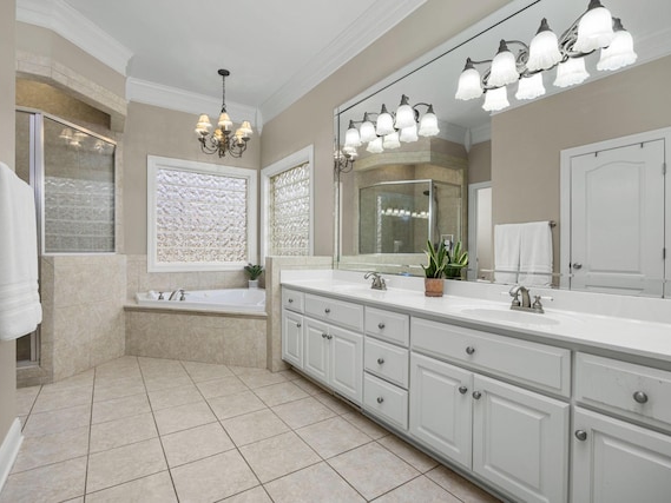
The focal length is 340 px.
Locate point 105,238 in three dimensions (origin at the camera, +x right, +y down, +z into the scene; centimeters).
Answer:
(-233, -13, 336)

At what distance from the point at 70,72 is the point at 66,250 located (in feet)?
4.84

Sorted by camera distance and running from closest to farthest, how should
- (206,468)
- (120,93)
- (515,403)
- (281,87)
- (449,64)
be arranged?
(515,403), (206,468), (449,64), (120,93), (281,87)

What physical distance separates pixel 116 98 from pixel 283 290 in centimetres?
244

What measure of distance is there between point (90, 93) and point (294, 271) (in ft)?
7.74

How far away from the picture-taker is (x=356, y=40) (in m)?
2.93

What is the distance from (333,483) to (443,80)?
2387 millimetres

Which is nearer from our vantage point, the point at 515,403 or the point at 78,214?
the point at 515,403

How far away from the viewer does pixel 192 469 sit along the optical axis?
163 centimetres

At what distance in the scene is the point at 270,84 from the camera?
3.82 m

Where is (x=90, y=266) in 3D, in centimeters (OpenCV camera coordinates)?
(-221, 14, 297)

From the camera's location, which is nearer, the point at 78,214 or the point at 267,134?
the point at 78,214

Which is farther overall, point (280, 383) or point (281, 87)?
point (281, 87)

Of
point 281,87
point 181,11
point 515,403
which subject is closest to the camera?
point 515,403

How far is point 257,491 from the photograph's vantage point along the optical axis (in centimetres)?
149

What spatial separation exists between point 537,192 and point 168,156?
3765 mm

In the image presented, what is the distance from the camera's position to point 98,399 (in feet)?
7.69

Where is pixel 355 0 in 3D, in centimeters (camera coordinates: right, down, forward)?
(14, -188, 258)

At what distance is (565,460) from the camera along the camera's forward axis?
46.4 inches

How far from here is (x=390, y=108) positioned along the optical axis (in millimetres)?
2670

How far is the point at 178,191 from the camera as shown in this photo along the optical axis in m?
4.06

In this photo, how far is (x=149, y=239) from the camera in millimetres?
3801

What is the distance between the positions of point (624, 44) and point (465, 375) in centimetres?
153
